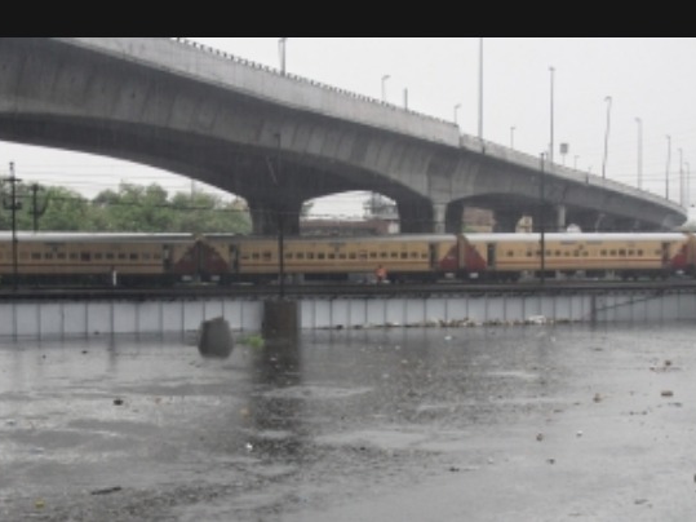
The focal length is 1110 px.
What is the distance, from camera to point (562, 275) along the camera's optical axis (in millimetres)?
71247

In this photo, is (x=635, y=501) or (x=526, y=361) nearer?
(x=635, y=501)

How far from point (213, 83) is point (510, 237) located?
1075 inches

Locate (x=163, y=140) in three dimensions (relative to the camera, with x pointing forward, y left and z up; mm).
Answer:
(48931, 8145, 5326)

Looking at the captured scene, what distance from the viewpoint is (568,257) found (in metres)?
67.2

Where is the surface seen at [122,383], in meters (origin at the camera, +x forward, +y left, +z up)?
(29.84, 6.08, -3.28)

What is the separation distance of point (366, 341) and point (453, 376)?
43.4 ft

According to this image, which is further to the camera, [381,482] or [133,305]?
[133,305]

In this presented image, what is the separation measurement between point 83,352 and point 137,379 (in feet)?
30.8

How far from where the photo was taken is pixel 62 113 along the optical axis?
1542 inches

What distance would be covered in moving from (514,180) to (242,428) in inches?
2246

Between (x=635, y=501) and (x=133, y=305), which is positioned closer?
(x=635, y=501)

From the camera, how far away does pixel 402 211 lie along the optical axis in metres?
72.5

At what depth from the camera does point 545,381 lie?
29829 mm

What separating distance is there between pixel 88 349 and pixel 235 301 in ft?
31.9

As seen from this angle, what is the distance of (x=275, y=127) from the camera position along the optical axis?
2057 inches

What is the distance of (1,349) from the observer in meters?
40.5

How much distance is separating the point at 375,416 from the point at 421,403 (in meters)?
2.29

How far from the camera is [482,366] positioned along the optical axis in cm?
3407

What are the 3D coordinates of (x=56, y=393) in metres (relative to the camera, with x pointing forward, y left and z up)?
(27.61, 7.27, -3.30)

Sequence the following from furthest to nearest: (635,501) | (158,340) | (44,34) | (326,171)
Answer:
(326,171), (158,340), (635,501), (44,34)

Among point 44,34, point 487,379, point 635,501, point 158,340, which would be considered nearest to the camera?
point 44,34

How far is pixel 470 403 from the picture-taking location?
2557 cm
